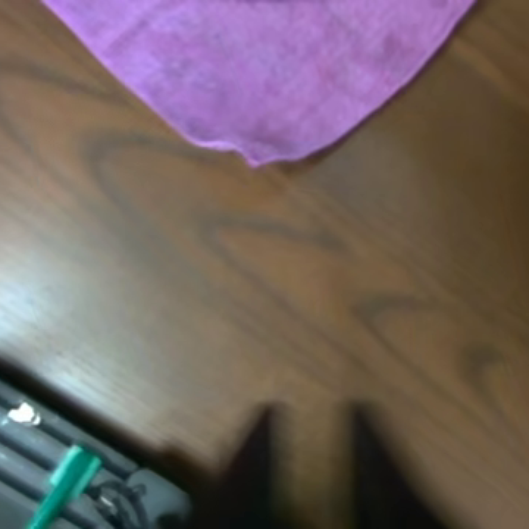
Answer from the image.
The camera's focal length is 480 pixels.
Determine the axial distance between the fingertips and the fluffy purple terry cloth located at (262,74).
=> 319 mm
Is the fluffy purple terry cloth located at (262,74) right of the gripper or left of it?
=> Left
